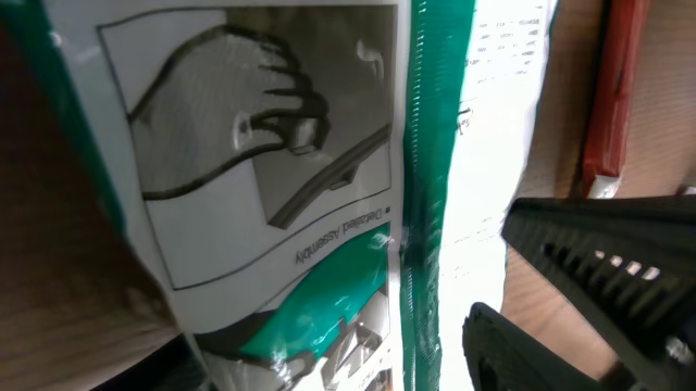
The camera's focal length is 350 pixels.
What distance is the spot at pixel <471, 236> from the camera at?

5.0 inches

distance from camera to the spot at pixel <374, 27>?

2.9 inches

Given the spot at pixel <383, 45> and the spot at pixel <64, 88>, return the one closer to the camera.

The spot at pixel <64, 88>

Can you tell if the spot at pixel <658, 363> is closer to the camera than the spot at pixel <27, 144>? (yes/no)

No

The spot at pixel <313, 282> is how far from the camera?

3.0 inches

